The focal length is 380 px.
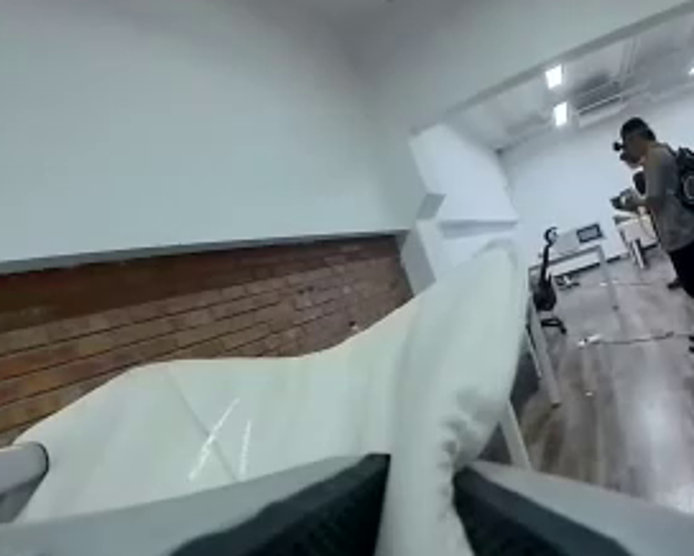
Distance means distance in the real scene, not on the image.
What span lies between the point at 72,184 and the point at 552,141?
509.6 cm

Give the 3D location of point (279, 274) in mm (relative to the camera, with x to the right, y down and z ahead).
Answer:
(-301, -17, 1720)

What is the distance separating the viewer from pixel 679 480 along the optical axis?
1.06 metres

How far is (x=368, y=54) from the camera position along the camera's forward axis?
2667 mm

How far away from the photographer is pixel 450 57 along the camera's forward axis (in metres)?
2.35

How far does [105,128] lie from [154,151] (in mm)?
172

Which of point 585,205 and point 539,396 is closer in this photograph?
point 539,396

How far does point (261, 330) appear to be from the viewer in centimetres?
154.4

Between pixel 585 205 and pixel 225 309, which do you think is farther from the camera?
pixel 585 205

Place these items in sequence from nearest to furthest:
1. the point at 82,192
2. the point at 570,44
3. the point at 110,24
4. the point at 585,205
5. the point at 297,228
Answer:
the point at 82,192
the point at 110,24
the point at 297,228
the point at 570,44
the point at 585,205

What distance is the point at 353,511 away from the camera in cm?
9.0

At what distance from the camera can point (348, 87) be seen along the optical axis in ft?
8.39

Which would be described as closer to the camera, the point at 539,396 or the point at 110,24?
the point at 110,24

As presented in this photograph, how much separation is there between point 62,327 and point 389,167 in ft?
7.31

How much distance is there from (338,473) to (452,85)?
2742 mm

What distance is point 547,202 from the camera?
14.957 feet

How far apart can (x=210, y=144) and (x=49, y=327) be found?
843 millimetres

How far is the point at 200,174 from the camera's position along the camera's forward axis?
1.34m

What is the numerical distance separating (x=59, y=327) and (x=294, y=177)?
1.16 m

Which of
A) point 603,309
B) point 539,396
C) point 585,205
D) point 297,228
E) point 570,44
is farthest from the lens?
point 585,205

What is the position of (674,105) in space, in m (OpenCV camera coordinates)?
(4.100, -2.222, 3.597)

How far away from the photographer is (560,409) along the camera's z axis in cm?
211.1

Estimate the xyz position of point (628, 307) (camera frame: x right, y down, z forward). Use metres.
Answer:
(3.008, 0.335, 3.483)
